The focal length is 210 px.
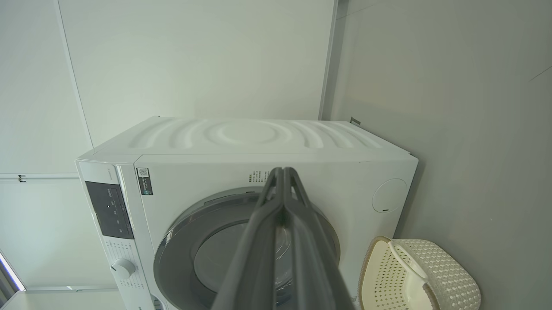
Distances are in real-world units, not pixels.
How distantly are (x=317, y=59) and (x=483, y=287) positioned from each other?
981 millimetres

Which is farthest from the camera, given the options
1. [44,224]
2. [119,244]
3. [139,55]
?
[44,224]

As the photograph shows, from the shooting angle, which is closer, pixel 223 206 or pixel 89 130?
pixel 223 206

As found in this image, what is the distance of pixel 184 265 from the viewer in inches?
20.37

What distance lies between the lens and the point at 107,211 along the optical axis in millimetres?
459

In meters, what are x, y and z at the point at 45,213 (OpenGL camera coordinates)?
(-1.225, -0.225, -1.058)

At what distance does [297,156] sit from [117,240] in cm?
47.3

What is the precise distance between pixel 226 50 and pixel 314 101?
18.59 inches

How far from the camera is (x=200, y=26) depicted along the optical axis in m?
0.888

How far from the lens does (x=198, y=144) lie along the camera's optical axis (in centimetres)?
55.1

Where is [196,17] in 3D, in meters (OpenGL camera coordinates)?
(-0.337, 0.658, -0.873)

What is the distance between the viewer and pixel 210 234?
515mm

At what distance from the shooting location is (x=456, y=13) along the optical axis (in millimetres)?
438

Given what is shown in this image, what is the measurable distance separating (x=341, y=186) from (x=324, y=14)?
83.5cm

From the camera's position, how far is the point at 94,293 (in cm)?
124.7

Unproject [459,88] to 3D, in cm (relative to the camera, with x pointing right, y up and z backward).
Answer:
(42.4, 19.2, -46.8)

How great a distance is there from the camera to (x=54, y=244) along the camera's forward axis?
1.132m

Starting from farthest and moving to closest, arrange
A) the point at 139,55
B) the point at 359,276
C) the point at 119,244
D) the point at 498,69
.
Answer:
the point at 139,55 > the point at 359,276 > the point at 119,244 > the point at 498,69

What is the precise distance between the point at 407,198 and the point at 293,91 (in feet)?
2.282

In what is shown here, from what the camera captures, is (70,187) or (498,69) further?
(70,187)

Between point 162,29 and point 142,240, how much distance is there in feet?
2.885

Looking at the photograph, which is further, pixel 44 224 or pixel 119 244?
pixel 44 224

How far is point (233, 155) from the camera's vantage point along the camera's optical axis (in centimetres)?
50.0
